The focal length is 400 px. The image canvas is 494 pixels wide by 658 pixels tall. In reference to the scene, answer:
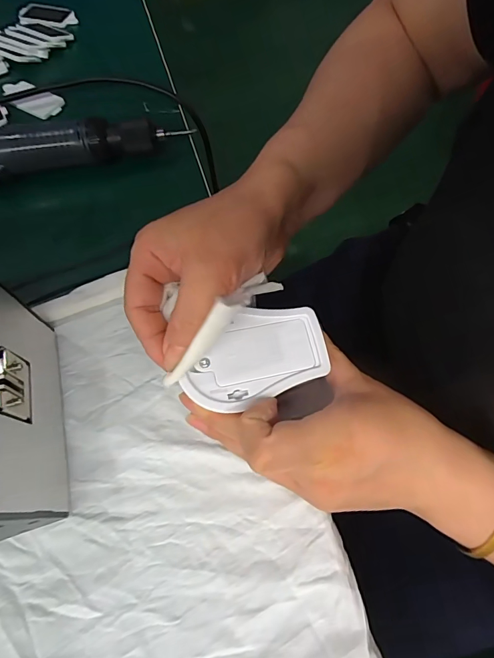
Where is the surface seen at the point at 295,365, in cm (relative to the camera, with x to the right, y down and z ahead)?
(3.0, 2.1, 23.9)

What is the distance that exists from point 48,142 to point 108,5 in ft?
1.346

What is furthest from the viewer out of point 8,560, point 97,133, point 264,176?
point 97,133

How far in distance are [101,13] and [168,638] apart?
30.29 inches

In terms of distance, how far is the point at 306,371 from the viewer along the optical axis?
0.238 metres

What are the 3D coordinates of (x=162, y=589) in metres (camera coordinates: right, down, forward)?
(-0.046, 0.146, 0.241)

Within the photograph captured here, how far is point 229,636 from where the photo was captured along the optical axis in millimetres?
230

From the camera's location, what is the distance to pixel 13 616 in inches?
9.36

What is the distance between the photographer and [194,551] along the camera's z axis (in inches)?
9.70

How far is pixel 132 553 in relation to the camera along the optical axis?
24.9cm

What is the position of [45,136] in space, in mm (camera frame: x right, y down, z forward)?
(-176, -170, 345)

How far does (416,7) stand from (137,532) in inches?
15.14

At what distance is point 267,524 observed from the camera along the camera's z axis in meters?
0.250

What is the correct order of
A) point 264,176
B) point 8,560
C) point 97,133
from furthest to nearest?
point 97,133 > point 8,560 > point 264,176

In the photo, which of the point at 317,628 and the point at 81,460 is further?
the point at 81,460

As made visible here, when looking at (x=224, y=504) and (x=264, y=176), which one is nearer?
(x=264, y=176)

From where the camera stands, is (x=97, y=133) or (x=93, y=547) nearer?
(x=93, y=547)

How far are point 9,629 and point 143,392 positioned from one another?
13.7 cm

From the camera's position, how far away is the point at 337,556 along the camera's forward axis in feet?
0.796

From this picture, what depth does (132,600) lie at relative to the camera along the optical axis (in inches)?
9.45

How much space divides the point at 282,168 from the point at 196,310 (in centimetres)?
9.9

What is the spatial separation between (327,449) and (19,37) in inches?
21.15

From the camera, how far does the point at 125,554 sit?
249 millimetres
